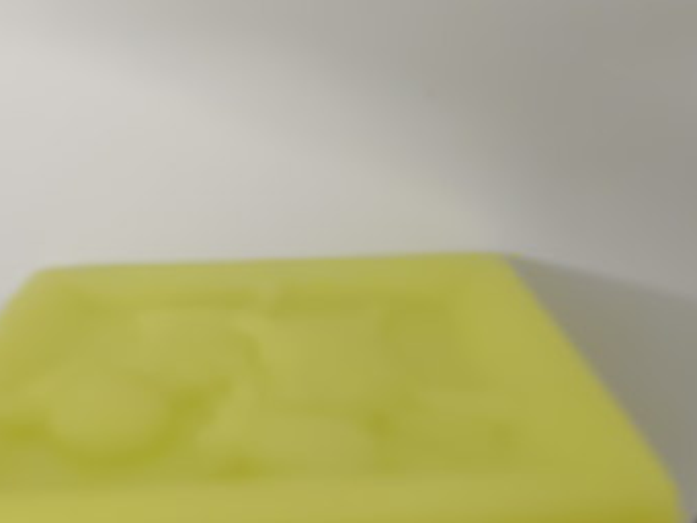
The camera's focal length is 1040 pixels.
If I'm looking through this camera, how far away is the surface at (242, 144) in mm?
I'd estimate 113mm.
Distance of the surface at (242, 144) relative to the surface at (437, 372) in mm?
Somewhere around 37mm.
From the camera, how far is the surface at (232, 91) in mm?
I'd estimate 111mm.
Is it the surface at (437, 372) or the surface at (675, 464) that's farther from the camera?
The more distant is the surface at (675, 464).
